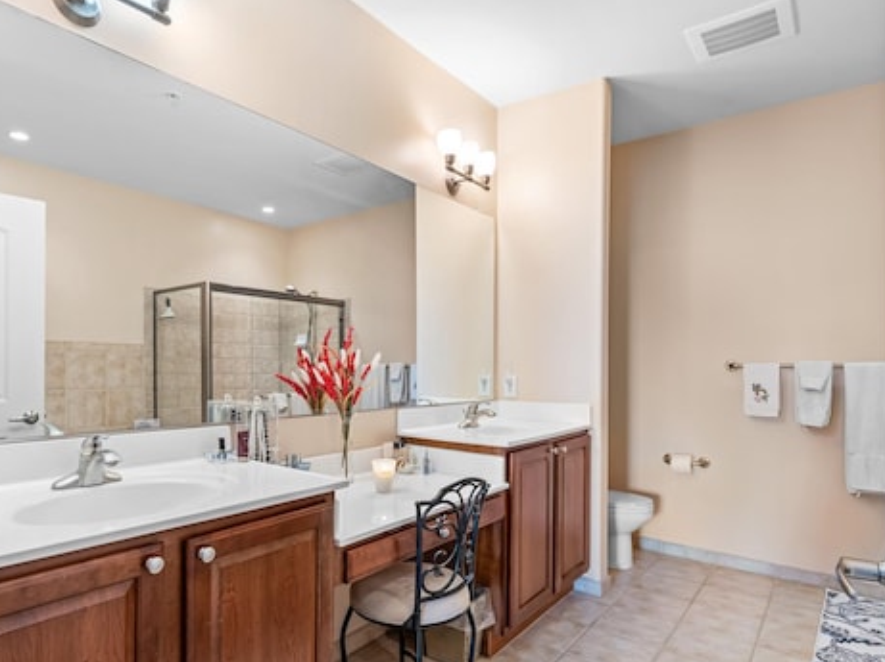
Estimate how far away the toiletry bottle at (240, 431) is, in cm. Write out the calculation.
Edges: (240, 404), (240, 459)
Physical size ≈ 18.9 cm
Size in pixels = 459 - 404 = 55 px
Focal length ≈ 550 px
Distance = focal length * physical size / size in pixels = 550 * 18.9 / 55 = 189.0 cm
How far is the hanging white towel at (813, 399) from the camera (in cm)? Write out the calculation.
Edges: (814, 361), (814, 428)
Physical size ≈ 36.3 cm
Size in pixels = 428 - 361 = 67 px
Distance = focal length * physical size / size in pixels = 550 * 36.3 / 67 = 298.0 cm
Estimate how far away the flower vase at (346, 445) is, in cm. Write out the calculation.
Edges: (346, 413), (346, 478)
Physical size ≈ 25.5 cm
Size in pixels = 478 - 413 = 65 px
Distance = focal length * physical size / size in pixels = 550 * 25.5 / 65 = 215.8 cm
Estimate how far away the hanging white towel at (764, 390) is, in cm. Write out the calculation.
Edges: (761, 362), (761, 418)
Physical size ≈ 31.6 cm
Size in pixels = 418 - 362 = 56 px
Distance = focal length * physical size / size in pixels = 550 * 31.6 / 56 = 310.4 cm
